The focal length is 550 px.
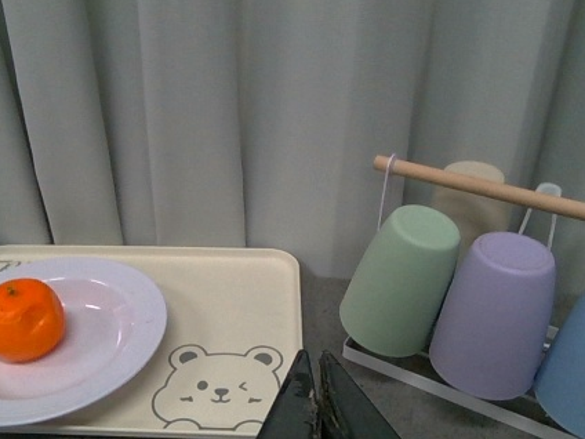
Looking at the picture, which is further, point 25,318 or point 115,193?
point 115,193

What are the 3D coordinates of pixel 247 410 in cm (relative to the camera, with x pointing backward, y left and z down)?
(-44.8, 3.7, 15.9)

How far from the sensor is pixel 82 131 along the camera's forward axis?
1.841ft

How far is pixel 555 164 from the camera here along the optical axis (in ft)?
2.00

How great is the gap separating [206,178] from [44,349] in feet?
0.78

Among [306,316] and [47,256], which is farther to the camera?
[47,256]

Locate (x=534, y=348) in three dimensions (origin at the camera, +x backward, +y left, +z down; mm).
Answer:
(-388, -167, 90)

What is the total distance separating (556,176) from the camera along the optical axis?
2.010 ft

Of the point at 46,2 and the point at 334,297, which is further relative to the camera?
the point at 334,297

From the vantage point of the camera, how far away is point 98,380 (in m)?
0.43

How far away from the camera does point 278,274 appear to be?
625 mm

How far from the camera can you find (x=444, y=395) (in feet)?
1.54

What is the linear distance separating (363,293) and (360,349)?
0.09 meters

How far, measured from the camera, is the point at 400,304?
0.42 m

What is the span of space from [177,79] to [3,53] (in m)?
0.19

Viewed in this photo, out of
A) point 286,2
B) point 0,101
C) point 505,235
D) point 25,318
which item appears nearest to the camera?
point 505,235

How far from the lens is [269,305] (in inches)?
22.58

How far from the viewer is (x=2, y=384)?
0.46 meters

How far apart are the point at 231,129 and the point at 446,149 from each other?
0.23 meters

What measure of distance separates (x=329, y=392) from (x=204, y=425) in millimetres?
382

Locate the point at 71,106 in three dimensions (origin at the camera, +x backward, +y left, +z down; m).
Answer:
(-0.543, 0.223, -0.113)

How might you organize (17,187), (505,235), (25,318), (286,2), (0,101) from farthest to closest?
1. (17,187)
2. (0,101)
3. (286,2)
4. (25,318)
5. (505,235)

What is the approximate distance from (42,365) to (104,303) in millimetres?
92
